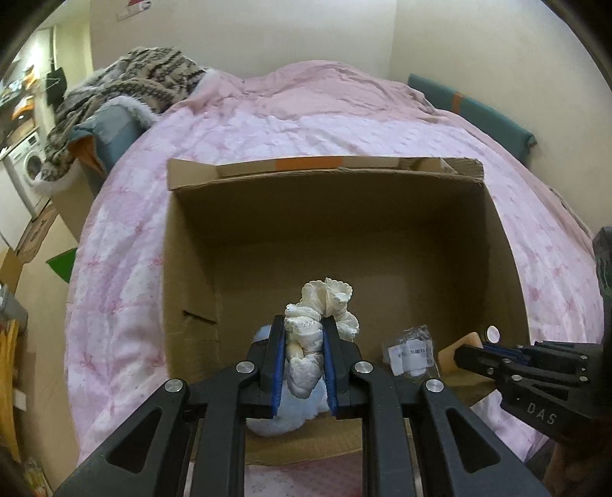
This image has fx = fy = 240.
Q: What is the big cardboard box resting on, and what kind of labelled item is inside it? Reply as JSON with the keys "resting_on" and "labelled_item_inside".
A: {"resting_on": "bed with a pinkish patterned cover", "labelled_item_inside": "clear plastic packet with a white label"}
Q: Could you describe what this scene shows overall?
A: An open cardboard box sits on a bed with a pinkish patterned cover, and a black gripper is holding a crumpled off-white item over it. Another black gripper arm reaches in from the right, near a clear packet with a white label inside the box. In the background on the left there is a pile of blankets or clothes and a view into an area with a front-loading washing machine.
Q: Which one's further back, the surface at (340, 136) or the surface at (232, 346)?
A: surface at (340, 136)
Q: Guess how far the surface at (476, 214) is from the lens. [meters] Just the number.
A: 0.192
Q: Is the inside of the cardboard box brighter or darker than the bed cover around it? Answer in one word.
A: Darker
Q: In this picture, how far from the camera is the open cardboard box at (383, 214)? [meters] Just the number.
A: 0.222
